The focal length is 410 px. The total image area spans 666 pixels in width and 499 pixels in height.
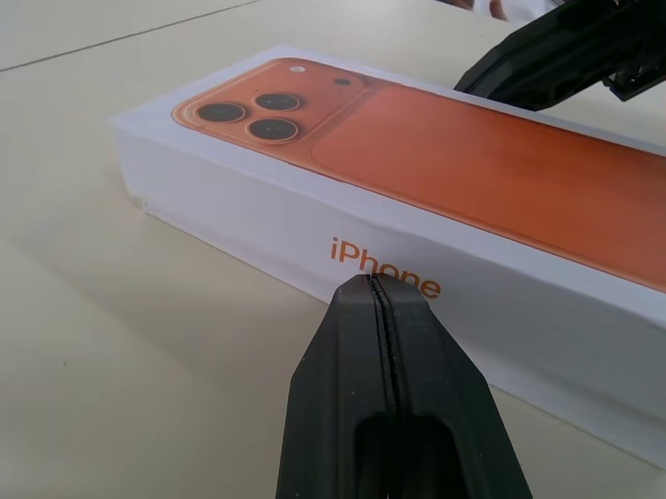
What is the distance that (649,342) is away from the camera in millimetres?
79

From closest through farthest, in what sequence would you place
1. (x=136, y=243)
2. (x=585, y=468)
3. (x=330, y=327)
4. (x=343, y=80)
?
(x=330, y=327), (x=585, y=468), (x=136, y=243), (x=343, y=80)

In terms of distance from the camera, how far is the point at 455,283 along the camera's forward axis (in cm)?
9.2

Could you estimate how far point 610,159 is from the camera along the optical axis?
0.417 feet

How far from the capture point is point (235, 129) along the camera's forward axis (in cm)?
11.9

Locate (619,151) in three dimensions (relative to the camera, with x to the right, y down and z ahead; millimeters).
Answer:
(93, -33, 131)

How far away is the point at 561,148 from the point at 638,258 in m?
0.053

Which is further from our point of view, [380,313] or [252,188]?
[252,188]

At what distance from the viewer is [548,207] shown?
10.2 cm

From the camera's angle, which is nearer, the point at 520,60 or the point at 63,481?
the point at 63,481

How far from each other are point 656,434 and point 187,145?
135mm

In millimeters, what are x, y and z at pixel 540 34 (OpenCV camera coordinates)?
(74, -78, 144)

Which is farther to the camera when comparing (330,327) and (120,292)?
(120,292)

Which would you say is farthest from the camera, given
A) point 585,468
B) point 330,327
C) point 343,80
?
point 343,80

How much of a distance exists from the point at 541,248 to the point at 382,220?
3.5 centimetres

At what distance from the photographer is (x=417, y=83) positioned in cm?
15.8

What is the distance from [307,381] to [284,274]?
0.190ft

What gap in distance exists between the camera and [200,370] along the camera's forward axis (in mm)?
99

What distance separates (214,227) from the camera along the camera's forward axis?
12.3 centimetres

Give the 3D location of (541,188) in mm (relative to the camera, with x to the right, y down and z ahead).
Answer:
(56, -17, 108)

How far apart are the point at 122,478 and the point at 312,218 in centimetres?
6.8

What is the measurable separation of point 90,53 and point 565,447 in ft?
0.901

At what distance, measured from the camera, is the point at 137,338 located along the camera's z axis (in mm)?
103
